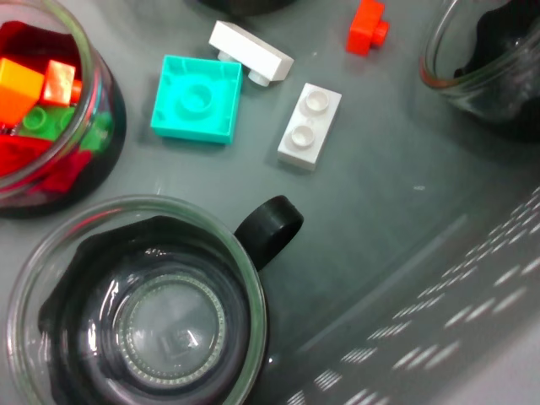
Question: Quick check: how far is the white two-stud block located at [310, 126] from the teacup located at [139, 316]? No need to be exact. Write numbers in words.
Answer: ten centimetres

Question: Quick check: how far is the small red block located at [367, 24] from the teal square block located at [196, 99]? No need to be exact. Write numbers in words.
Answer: seven centimetres

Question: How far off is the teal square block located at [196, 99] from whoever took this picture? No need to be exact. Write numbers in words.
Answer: twenty-one centimetres

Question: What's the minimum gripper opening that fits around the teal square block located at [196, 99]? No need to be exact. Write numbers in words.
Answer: three centimetres

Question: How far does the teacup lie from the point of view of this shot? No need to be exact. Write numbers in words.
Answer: nineteen centimetres

